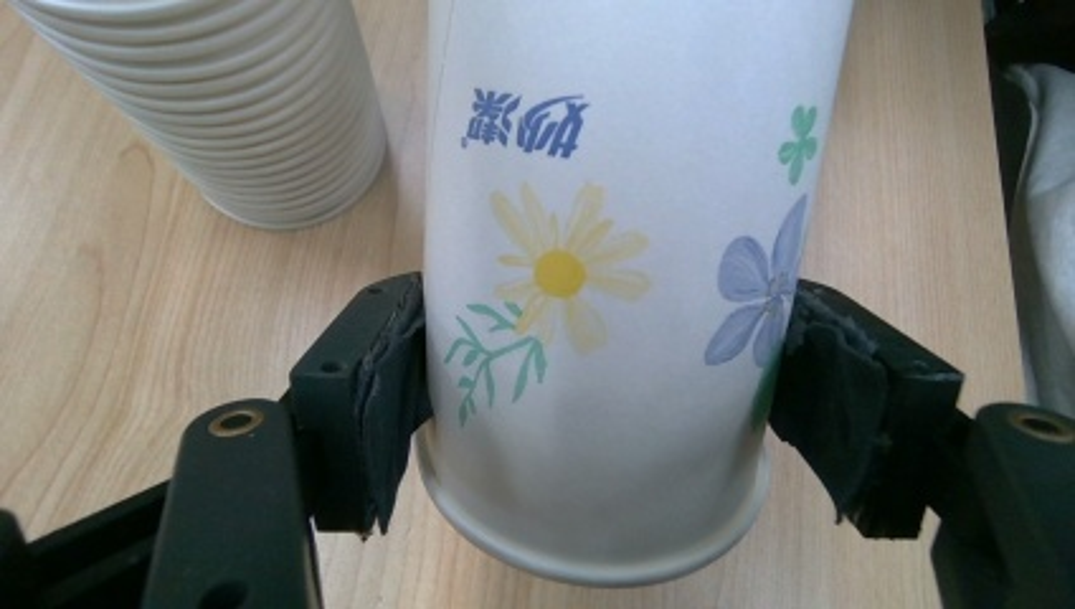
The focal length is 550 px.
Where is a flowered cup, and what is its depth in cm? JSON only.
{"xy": [630, 123], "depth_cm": 6.2}
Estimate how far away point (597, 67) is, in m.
0.061
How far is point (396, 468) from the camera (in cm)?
8.5
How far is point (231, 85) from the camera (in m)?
0.131
